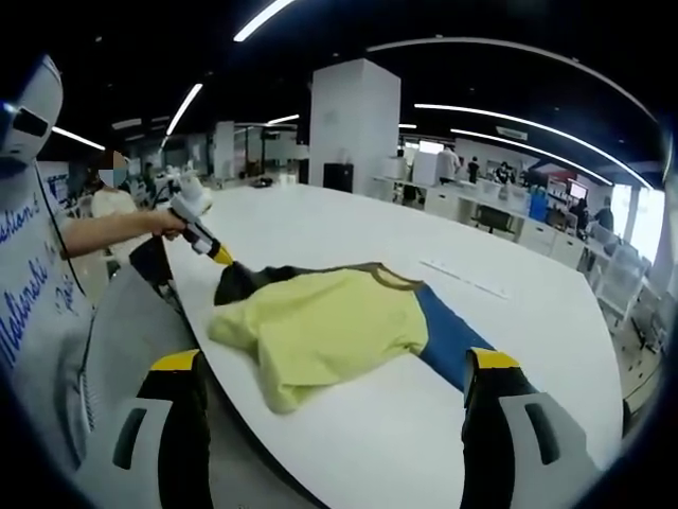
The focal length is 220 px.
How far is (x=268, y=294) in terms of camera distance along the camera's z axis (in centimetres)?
41.7

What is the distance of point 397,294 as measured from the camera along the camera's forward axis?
0.47 m

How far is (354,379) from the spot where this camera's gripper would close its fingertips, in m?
0.19

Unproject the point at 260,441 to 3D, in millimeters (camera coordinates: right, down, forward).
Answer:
(-88, 218, 185)

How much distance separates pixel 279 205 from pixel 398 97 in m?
3.23

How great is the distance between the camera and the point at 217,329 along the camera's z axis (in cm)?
31.9

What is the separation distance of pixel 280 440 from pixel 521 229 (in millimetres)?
2554

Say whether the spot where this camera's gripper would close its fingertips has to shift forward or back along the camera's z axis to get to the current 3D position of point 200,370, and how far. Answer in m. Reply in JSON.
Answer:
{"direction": "back", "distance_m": 0.045}

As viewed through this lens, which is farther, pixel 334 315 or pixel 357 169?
pixel 357 169

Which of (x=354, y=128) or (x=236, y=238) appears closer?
(x=236, y=238)

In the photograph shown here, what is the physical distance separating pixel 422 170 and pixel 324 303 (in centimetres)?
244.5

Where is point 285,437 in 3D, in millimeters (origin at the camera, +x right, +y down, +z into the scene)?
(-58, 211, 194)

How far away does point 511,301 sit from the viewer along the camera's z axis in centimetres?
43.5

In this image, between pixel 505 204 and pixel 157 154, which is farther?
pixel 157 154

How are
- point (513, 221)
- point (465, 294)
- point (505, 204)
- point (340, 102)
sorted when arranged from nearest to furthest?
1. point (465, 294)
2. point (505, 204)
3. point (513, 221)
4. point (340, 102)

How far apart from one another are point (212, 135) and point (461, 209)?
6.15 m

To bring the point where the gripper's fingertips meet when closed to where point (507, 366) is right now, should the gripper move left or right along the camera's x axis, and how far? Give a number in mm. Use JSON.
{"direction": "right", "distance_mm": 66}

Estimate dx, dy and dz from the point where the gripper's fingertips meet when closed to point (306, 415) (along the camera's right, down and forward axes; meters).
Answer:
(-0.047, 0.142, 0.099)

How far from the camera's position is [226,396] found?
0.24 meters

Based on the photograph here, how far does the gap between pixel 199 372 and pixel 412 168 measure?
2.81 metres

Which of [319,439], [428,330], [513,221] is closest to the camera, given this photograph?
[319,439]

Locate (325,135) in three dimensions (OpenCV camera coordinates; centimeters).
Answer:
(-14.3, -181.8, 304.8)

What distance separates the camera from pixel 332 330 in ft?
1.19

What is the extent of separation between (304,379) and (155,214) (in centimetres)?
38.7

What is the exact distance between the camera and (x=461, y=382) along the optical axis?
0.849 ft

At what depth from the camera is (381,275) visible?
536mm

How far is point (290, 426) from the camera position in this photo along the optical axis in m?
0.21
